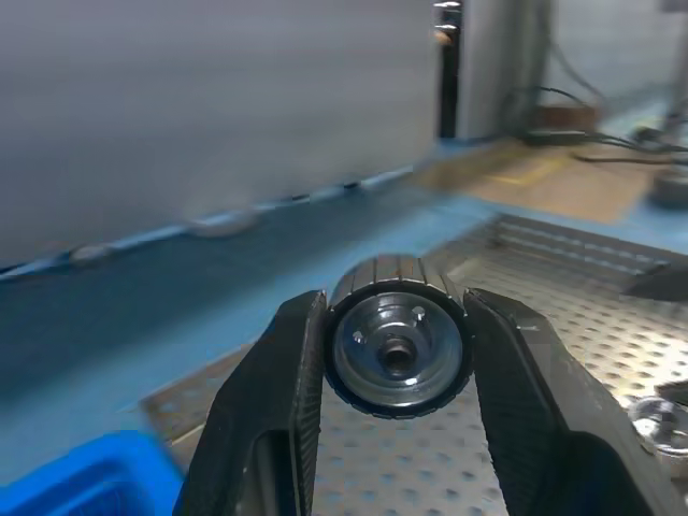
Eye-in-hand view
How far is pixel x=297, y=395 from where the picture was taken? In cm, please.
6.3

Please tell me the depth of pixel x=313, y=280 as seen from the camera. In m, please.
0.417

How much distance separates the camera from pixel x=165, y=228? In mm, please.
558

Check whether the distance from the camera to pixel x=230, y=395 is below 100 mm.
Yes.

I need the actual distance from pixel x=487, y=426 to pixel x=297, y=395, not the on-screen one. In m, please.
0.039

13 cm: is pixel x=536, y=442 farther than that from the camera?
No.

